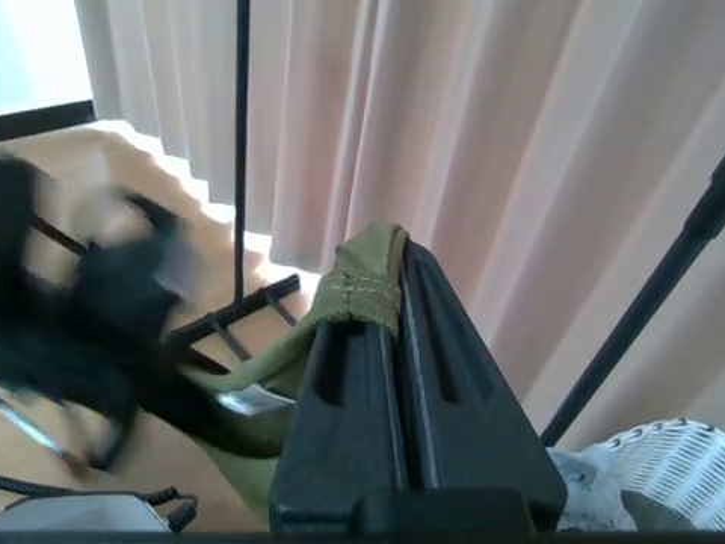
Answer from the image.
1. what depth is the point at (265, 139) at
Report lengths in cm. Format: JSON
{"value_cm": 110.5}
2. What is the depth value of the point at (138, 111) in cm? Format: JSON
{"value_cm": 139.1}
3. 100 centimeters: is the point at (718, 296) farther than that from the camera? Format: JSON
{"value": false}
